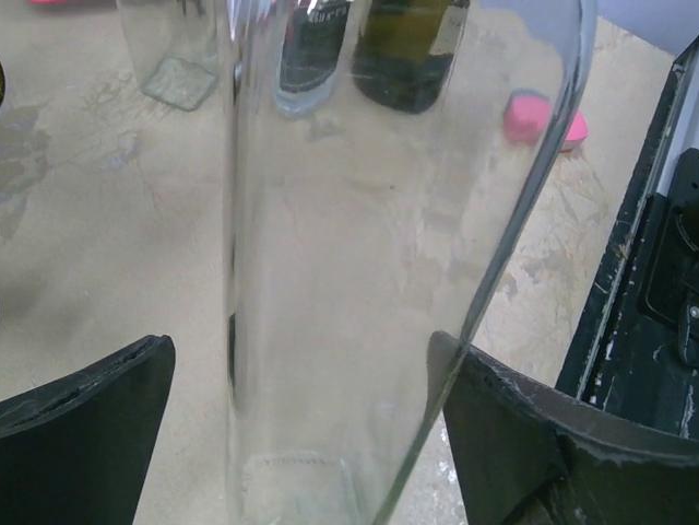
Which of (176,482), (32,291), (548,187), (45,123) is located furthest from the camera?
(548,187)

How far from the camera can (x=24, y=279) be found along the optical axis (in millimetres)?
288

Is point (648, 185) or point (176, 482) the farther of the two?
point (648, 185)

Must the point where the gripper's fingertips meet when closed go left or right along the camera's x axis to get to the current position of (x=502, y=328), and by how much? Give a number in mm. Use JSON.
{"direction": "right", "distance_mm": 125}

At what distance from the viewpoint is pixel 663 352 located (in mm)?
354

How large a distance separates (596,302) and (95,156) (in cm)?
39.7

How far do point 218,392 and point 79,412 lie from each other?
8.06 inches

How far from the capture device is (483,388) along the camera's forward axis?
0.107 m

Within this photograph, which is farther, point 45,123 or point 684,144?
point 684,144

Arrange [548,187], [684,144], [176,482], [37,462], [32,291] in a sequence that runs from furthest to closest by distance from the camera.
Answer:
1. [684,144]
2. [548,187]
3. [32,291]
4. [176,482]
5. [37,462]

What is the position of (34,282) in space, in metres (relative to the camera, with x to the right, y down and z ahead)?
(-0.202, 0.013, 0.288)

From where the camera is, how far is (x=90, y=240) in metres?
0.309

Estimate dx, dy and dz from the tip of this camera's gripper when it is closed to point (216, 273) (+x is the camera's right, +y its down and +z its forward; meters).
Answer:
(-0.076, -0.019, 0.169)

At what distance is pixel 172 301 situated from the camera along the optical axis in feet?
0.990

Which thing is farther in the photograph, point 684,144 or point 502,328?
point 684,144

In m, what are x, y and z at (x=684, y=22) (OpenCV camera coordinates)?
(0.377, -0.271, 0.546)

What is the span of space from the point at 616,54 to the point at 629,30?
80mm

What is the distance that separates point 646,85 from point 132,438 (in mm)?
588

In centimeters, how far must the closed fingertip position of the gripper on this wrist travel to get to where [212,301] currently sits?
17.8

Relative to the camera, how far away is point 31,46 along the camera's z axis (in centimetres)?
37.1

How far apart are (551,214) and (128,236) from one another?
0.333 meters

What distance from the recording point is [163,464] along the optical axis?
0.259m

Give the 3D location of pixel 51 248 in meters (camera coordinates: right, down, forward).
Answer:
(-0.198, -0.009, 0.300)

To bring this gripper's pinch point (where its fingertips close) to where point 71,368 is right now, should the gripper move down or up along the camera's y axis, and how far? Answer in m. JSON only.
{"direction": "down", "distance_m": 0.037}

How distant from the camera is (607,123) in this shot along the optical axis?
470 millimetres

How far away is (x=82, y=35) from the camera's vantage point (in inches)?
15.22

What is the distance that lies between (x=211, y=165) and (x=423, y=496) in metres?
0.271
